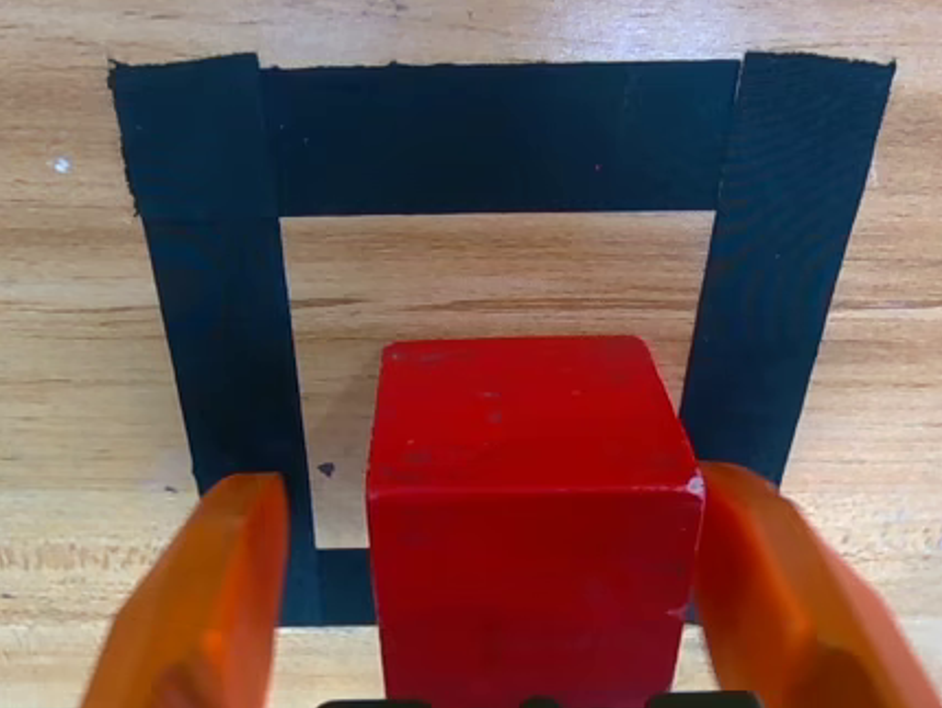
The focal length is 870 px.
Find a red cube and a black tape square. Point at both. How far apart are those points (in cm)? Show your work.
Red cube: at (535, 509), depth ≈ 10.2 cm
Black tape square: at (485, 136), depth ≈ 11.7 cm
Offset across the image ≈ 5.0 cm
Depth offset = 11.7 - 10.2 = 1.5 cm
Straight-line distance = √(offset across the image² + depth offset²) = √(5.0² + 1.5²) = 5.2 cm
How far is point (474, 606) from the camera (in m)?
0.11
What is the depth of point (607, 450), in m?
0.11
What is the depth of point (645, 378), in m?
0.12
